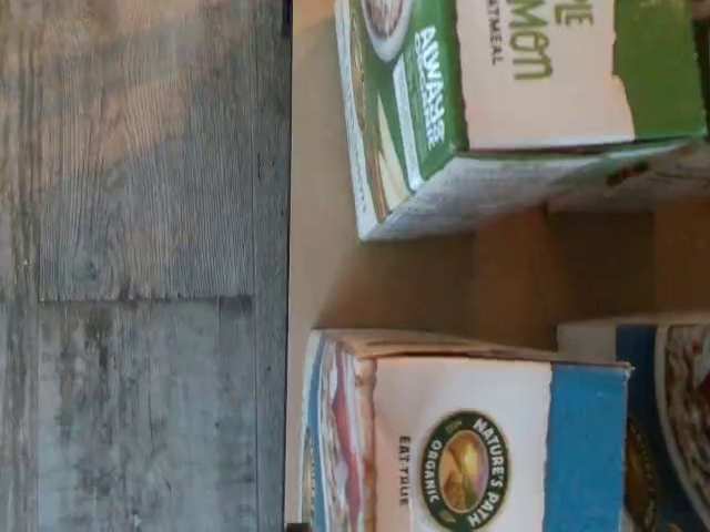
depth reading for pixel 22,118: 426mm
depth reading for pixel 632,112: 162mm
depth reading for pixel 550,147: 160mm
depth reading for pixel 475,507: 158mm
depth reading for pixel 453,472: 157mm
